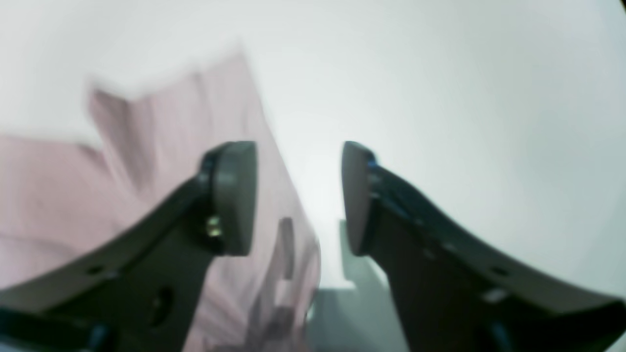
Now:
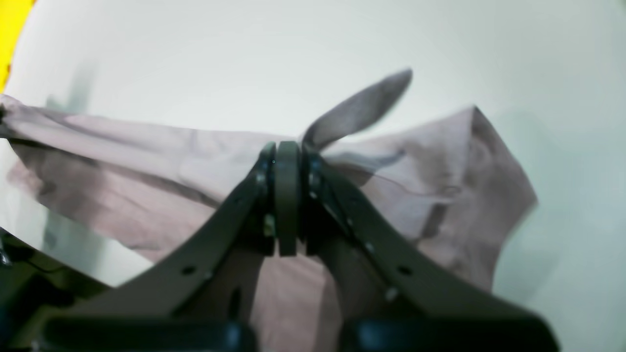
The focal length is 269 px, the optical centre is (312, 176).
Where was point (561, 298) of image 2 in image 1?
out of view
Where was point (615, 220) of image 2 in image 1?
out of view
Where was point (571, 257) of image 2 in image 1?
out of view
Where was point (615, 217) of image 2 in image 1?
out of view
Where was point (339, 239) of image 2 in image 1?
on the gripper
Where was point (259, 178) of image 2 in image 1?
on the gripper
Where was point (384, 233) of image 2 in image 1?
on the gripper
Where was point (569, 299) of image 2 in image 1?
out of view
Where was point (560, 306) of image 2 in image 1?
out of view
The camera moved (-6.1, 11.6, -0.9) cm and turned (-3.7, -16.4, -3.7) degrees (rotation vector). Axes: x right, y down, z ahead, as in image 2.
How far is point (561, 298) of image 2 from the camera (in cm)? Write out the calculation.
Match in image 1: out of view, so can't triangulate
Estimated depth ≈ 16.5 cm
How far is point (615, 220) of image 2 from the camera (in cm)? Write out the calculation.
Match in image 1: out of view, so can't triangulate
Estimated depth ≈ 16.0 cm
